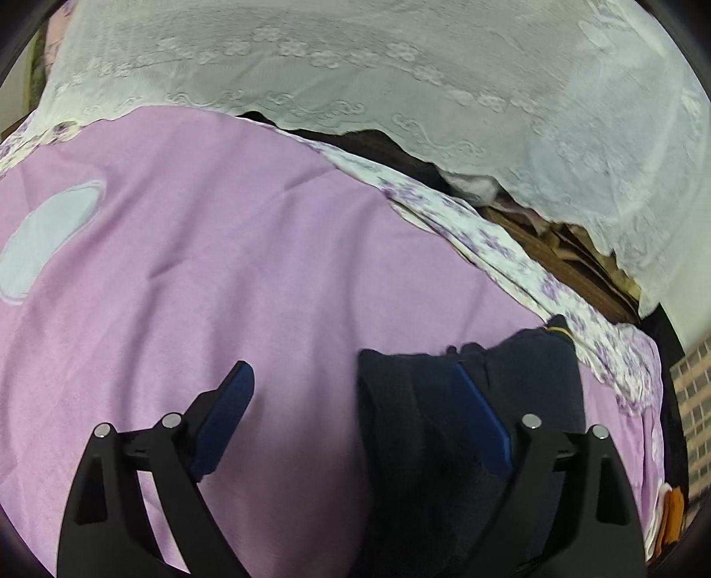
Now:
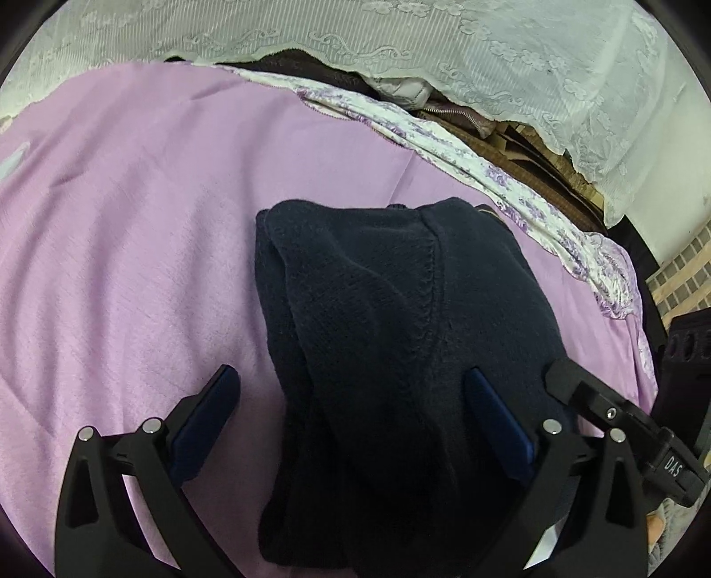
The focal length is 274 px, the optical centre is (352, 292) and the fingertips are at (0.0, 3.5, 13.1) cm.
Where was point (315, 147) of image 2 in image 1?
[404, 268]
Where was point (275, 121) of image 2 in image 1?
[368, 230]
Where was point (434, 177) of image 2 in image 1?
[499, 300]
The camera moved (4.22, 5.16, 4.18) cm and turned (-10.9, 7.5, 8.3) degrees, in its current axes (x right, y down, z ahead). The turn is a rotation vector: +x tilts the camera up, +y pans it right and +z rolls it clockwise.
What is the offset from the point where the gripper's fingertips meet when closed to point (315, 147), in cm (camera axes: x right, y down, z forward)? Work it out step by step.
Match in image 1: (404, 268)
Lens distortion: too large to triangulate
Depth ≈ 22.4 cm
Right of the camera ≈ -3.3 cm
Down from the camera ≈ -13.2 cm
From the fingertips = (right, down, depth) − fingertips = (-3.3, -13.2, 22.4) − (0.0, 3.5, 13.1) = (-3.3, -16.7, 9.3) cm
Between the fingers? no
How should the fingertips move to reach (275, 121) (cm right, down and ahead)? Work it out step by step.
Match in image 1: (368, 230)
Lens distortion: too large to triangulate
Depth ≈ 22.5 cm
Right of the camera ≈ -7.6 cm
Down from the camera ≈ -16.9 cm
From the fingertips = (right, down, depth) − fingertips = (-7.6, -16.9, 22.5) − (0.0, 3.5, 13.1) = (-7.6, -20.4, 9.4) cm
Between the fingers? no
